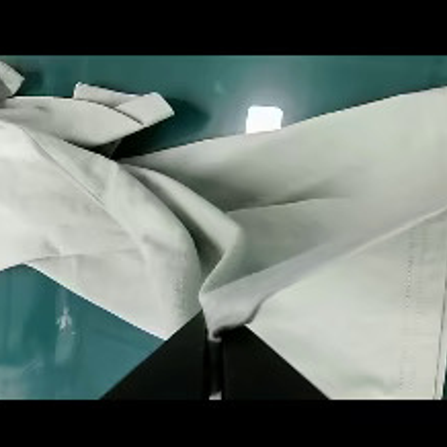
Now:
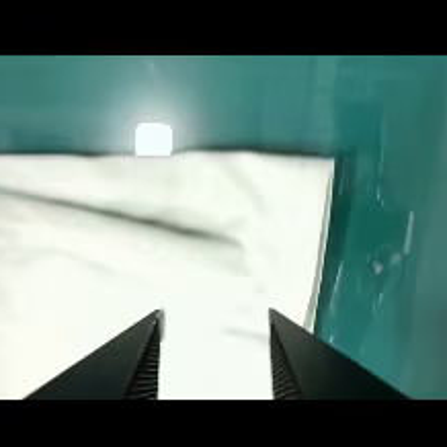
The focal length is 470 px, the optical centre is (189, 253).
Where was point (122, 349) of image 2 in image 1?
on the gripper
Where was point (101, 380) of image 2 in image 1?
on the gripper
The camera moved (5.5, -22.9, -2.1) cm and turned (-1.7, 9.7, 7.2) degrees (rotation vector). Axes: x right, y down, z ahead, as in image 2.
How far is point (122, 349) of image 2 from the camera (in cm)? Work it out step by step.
Same point in image 1: it moves with the camera, so can't triangulate
Estimated depth ≈ 12.9 cm
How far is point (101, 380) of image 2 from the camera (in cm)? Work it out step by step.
Same point in image 1: it moves with the camera, so can't triangulate
Estimated depth ≈ 11.1 cm
